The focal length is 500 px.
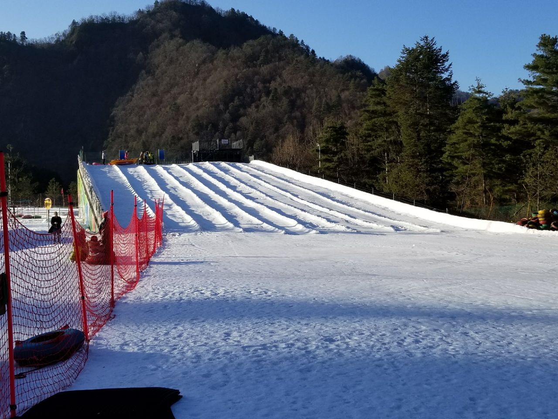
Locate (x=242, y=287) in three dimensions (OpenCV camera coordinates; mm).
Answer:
(-637, 1361, 8664)

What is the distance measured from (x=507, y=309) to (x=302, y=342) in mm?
3230

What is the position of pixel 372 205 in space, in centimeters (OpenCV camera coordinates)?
(509, -20, 2683)

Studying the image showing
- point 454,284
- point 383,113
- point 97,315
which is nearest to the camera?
point 97,315

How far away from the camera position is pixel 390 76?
48875mm

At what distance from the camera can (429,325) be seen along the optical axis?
606 cm

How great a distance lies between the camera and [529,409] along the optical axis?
382 centimetres

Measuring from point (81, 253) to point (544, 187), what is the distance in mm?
25450

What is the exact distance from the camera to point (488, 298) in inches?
297

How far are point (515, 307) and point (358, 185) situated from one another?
3904 cm

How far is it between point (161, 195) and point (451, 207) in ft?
71.5

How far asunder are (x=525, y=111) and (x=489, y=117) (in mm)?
2255

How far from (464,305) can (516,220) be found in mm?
18434

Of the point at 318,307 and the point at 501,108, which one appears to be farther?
the point at 501,108

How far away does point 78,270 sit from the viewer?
583cm

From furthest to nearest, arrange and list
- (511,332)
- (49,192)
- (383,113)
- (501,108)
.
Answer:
(49,192) → (383,113) → (501,108) → (511,332)

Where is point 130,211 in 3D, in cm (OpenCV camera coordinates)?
(-733, 8, 2453)

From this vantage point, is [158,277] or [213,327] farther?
[158,277]

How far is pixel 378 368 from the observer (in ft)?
15.3

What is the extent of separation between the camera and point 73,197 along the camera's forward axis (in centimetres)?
6519

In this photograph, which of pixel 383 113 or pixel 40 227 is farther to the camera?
pixel 383 113

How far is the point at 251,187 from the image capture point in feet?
103

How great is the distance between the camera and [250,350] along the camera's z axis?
17.2 ft
